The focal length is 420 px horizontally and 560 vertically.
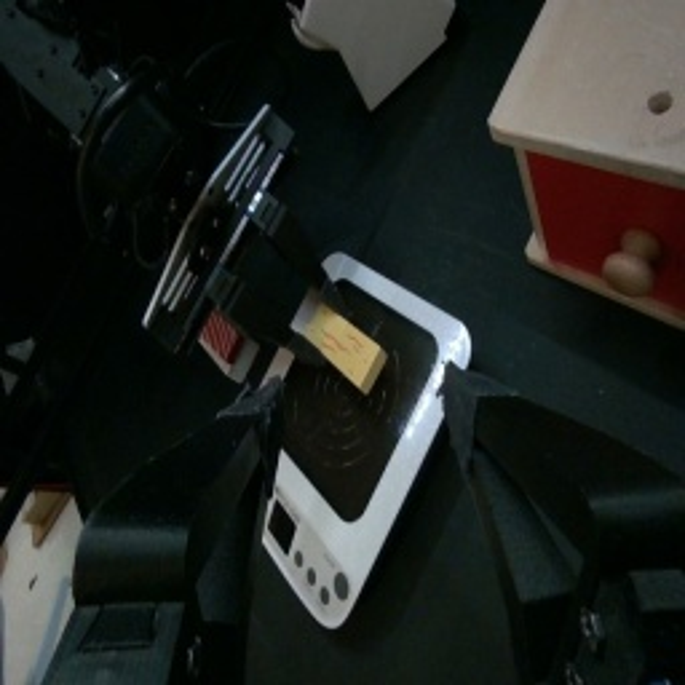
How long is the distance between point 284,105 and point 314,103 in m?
0.066

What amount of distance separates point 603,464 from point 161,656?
0.083m

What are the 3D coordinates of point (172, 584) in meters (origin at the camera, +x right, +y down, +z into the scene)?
(-0.028, 0.030, 0.070)

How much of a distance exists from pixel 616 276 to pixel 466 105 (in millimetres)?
230

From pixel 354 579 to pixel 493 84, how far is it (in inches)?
13.30

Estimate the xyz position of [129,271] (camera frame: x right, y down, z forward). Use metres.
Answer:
(-0.365, -0.093, 0.720)

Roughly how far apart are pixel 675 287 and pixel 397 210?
229 millimetres

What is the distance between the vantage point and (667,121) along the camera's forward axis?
0.566 ft

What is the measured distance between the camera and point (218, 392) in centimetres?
47.0

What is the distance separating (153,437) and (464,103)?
0.449 m

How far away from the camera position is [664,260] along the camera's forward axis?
0.214 m

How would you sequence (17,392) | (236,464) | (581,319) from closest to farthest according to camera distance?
(236,464)
(581,319)
(17,392)

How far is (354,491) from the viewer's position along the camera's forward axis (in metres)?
0.291

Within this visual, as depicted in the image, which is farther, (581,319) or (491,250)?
(491,250)

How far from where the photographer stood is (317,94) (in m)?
0.553

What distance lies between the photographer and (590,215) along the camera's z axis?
22.5cm

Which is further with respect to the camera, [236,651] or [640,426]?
[640,426]

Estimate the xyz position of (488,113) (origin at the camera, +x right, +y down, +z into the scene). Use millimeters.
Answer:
(131, -154, 372)

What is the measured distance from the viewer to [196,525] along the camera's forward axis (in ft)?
0.242

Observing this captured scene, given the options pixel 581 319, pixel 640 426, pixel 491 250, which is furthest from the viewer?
pixel 491 250

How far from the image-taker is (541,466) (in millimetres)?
85

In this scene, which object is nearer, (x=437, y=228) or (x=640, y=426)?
(x=640, y=426)

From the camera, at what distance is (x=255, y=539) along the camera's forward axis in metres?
0.114
